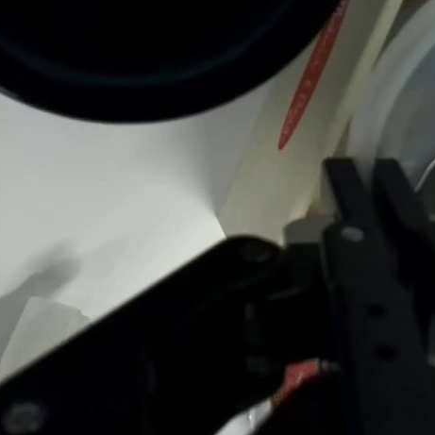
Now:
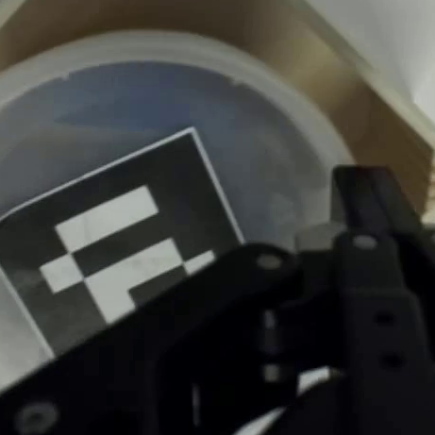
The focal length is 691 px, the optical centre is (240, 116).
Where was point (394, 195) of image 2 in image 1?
on the gripper
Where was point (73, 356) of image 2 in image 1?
on the gripper
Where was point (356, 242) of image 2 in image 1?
on the gripper
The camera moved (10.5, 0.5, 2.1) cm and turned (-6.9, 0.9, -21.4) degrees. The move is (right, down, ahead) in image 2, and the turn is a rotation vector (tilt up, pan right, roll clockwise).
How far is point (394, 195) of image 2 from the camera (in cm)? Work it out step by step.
Same point in image 1: it moves with the camera, so can't triangulate
Depth by eye ≈ 14.5 cm
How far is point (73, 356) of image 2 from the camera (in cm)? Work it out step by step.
Same point in image 1: it moves with the camera, so can't triangulate
Depth by eye ≈ 9.5 cm
